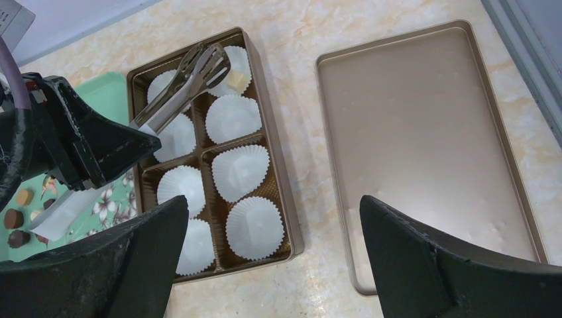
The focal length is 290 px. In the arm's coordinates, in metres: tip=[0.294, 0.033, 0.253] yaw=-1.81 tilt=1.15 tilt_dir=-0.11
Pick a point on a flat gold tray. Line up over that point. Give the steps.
Flat gold tray: at (424, 139)
Going straight down, the gripper lands at: (327, 223)
Gap right in the image ~ 0.127 m
Gap up in the image ~ 0.101 m
Image right, in the arm's axes = (cos(yaw), sin(yaw)) = (cos(-1.81), sin(-1.81)) = (-0.237, -0.972)
Image up, in the arm's axes = (-sin(yaw), cos(yaw)) = (0.972, -0.237)
Move = gap right * image right + gap up * image up = 0.127 * (-0.237, -0.972) + 0.101 * (0.972, -0.237) = (0.068, -0.147) m
New position = tip + move = (0.294, 0.033) + (0.068, -0.147) = (0.362, -0.114) m
Distance to move = sqrt(0.068**2 + (-0.147)**2) = 0.162 m
Lined up before moving (within 0.02 m)? 0.162 >= 0.02, so no
